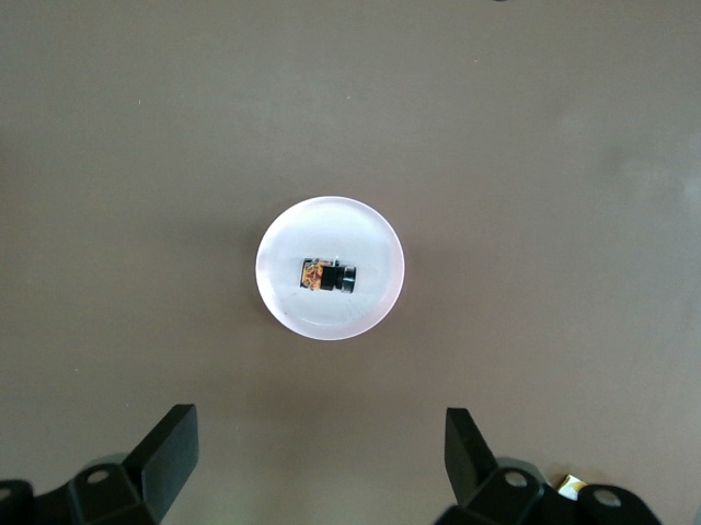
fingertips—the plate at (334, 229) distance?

approximately 37.8 cm

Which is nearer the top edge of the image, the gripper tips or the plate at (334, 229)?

the plate at (334, 229)

